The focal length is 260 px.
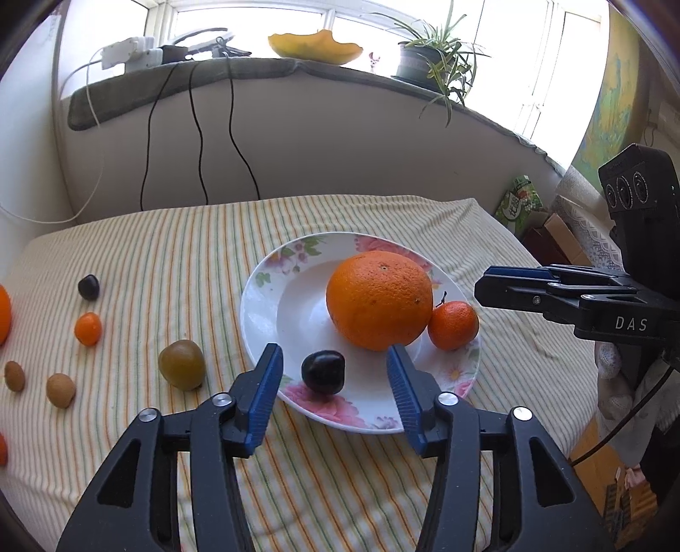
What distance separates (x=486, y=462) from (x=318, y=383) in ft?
0.486

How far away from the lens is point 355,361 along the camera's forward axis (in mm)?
178

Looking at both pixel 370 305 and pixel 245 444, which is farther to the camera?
pixel 370 305

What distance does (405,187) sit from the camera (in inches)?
22.66

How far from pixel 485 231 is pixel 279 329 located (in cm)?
36.9

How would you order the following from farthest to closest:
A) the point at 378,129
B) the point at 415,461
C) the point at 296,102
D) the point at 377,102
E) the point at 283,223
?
the point at 378,129
the point at 377,102
the point at 296,102
the point at 283,223
the point at 415,461

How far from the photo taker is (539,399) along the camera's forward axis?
0.174 meters

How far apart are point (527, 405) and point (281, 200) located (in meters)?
0.359

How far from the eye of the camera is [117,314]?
16.5 centimetres

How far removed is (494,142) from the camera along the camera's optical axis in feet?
1.794

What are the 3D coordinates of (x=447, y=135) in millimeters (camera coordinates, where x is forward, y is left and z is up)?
(500, -262, 341)

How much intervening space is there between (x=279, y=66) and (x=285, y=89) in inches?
1.73

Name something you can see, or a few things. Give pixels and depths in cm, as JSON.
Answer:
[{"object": "small tangerine", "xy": [452, 325], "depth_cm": 15.9}, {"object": "big orange", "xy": [378, 299], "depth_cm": 15.1}, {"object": "flowered white plate", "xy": [254, 306], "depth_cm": 16.7}, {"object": "dark plum", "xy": [322, 372], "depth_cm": 12.0}]

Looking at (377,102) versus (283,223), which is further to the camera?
(377,102)

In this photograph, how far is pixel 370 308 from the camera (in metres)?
0.152

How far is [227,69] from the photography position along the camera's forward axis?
28.1 centimetres

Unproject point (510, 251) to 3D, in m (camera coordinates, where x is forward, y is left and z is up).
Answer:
(0.349, -0.279, 0.049)
